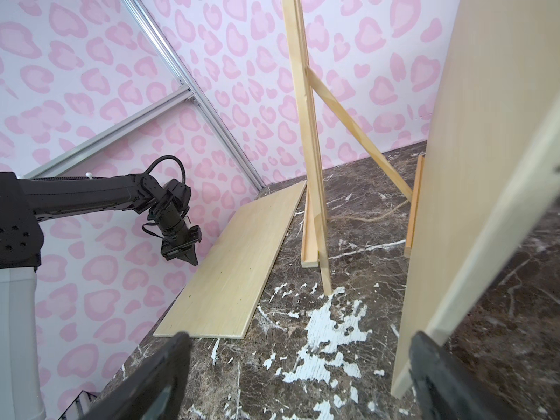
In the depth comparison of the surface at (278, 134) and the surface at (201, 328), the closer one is the surface at (201, 328).
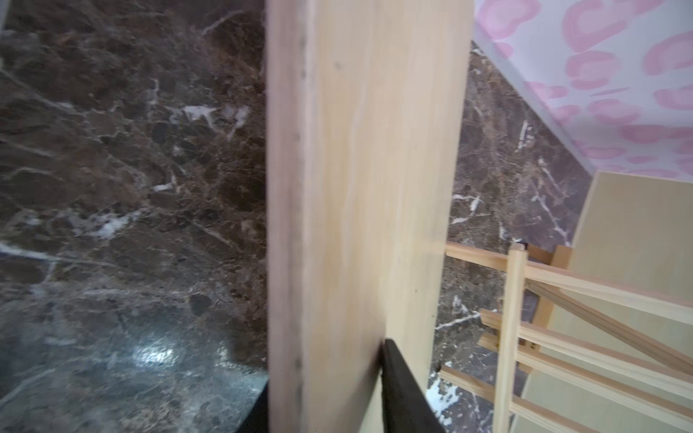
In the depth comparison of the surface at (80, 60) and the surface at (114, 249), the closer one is the surface at (80, 60).
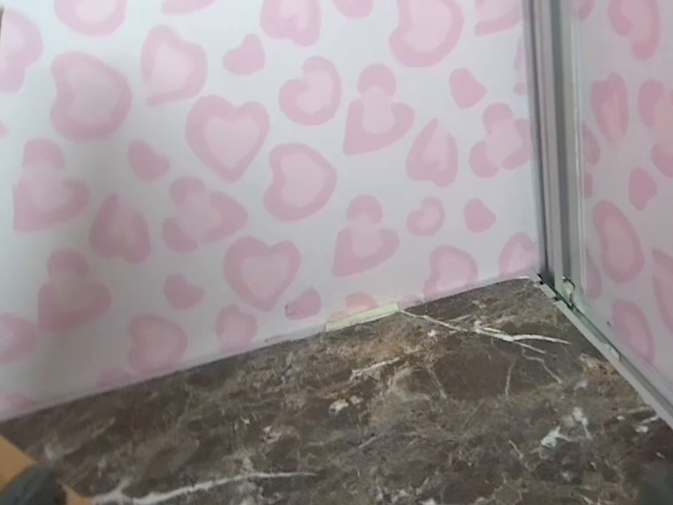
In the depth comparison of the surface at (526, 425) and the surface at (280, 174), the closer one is the surface at (526, 425).
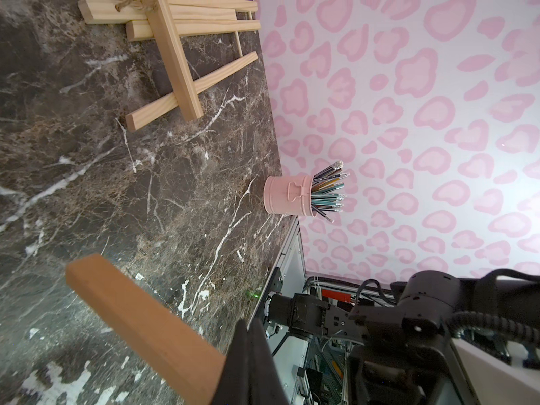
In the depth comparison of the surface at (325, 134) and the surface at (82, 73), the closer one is the surface at (82, 73).
